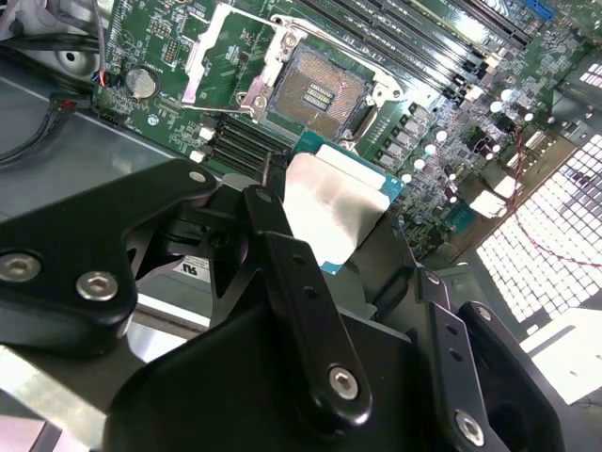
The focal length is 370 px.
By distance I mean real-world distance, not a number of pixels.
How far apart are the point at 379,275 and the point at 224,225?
63mm

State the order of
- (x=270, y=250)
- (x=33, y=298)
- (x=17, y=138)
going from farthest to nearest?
(x=17, y=138), (x=270, y=250), (x=33, y=298)

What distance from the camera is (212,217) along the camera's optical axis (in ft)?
0.34

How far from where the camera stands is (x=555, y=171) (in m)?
0.26

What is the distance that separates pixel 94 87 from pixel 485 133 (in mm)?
286

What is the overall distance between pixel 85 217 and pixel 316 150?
85 millimetres

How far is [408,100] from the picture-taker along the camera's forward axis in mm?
264

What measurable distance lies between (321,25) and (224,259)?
0.625ft

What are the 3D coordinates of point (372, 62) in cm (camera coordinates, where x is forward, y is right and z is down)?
(24.2, 4.7, -10.6)

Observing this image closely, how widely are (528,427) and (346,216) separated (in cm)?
8.9

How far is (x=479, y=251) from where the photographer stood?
29.0 centimetres

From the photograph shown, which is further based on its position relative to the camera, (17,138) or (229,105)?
(229,105)

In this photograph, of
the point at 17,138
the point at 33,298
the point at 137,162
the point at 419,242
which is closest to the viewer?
the point at 33,298

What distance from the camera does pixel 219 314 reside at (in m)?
0.10

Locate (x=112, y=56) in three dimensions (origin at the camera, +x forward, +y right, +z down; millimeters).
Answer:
(251, -128, -115)

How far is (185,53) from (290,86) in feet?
0.24

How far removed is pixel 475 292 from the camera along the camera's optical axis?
0.27m

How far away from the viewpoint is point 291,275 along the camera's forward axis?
3.19 inches

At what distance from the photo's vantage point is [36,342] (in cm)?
5.8

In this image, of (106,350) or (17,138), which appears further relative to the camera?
(17,138)

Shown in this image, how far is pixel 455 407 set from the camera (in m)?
0.07

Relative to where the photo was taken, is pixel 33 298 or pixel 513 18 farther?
pixel 513 18

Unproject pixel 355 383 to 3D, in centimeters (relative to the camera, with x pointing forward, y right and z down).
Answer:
(6.4, 0.9, 2.7)
